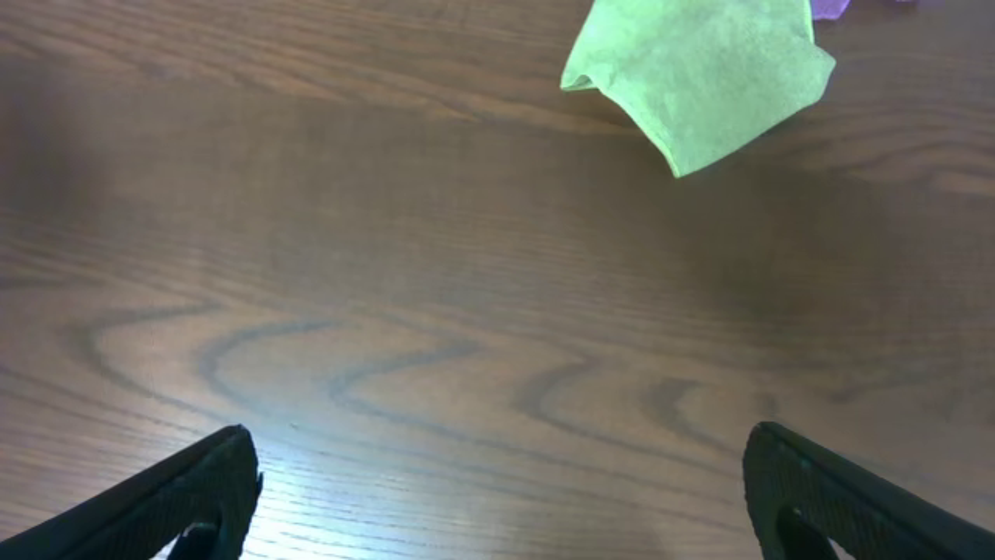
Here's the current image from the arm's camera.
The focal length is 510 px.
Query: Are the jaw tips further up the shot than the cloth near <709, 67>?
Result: No.
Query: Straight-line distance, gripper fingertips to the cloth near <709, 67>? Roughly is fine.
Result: Close to 374 mm.
